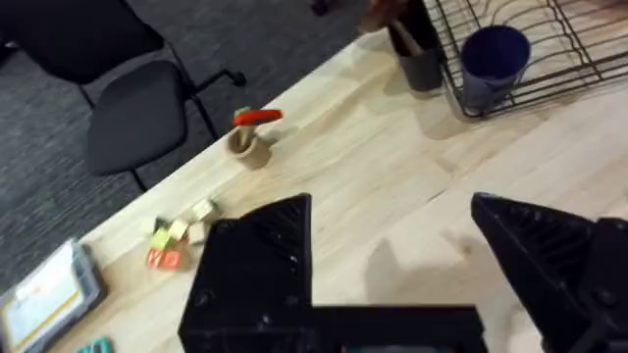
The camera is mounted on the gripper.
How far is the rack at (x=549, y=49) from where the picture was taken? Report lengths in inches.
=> about 20.8in
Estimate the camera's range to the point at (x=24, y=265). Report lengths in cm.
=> about 190.6cm
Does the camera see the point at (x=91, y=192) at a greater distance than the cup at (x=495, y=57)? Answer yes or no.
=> yes
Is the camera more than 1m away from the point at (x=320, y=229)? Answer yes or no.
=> no
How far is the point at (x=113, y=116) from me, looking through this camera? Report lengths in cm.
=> about 142.0cm
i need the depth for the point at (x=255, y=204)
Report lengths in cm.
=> about 60.2cm
